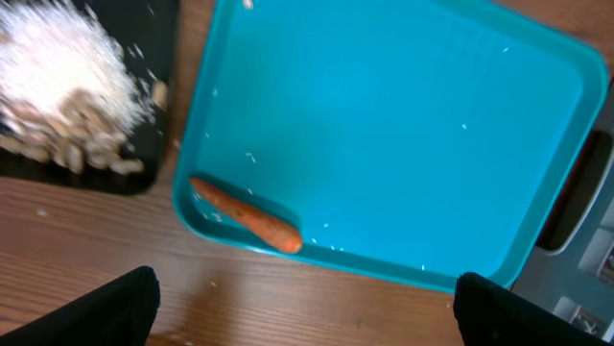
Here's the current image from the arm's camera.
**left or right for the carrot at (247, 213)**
Looks like left.

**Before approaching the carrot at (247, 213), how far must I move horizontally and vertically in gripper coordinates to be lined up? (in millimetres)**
It's 58 mm left and 96 mm down.

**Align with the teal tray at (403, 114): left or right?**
Confirmed: right.

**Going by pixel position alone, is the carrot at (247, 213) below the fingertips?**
No.

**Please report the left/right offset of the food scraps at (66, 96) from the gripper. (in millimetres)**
Maybe 211 mm left.

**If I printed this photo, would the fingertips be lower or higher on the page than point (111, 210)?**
The fingertips are lower in the photo.

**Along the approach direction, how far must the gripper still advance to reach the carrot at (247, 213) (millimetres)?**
Roughly 185 mm ahead of the tips.

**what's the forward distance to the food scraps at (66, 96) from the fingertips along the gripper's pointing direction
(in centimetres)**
20.1 cm or so.

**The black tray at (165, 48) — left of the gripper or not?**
Yes

